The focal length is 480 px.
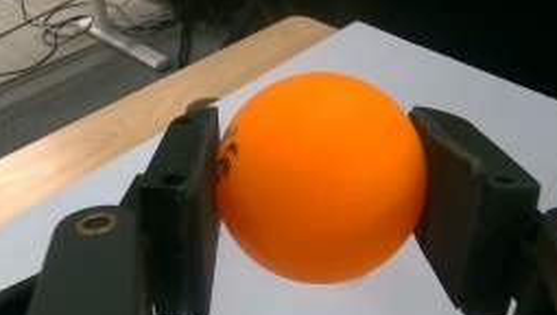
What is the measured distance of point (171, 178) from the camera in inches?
3.33

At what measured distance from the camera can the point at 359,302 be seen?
0.311 m

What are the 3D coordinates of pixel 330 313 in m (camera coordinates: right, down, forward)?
(0.034, 0.102, 0.304)

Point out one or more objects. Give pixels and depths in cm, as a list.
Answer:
- ball [320, 176]: 9.3 cm

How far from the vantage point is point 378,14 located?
4.900 ft

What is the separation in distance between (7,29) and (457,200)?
94.21 inches

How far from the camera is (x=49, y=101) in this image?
168.0cm

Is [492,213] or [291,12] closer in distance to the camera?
[492,213]

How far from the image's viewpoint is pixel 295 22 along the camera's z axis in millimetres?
682

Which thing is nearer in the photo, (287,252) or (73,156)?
(287,252)

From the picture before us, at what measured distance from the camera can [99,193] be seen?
0.383 m

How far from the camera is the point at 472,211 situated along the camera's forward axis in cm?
8.2

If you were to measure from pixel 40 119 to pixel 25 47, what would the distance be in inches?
21.59

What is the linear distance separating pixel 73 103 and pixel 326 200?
174.4cm

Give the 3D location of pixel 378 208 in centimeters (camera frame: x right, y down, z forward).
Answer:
(2.0, 1.0, 9.4)

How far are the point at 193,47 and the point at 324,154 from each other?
1993mm

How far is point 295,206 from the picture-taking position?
94mm

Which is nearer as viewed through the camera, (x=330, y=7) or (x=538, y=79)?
(x=538, y=79)
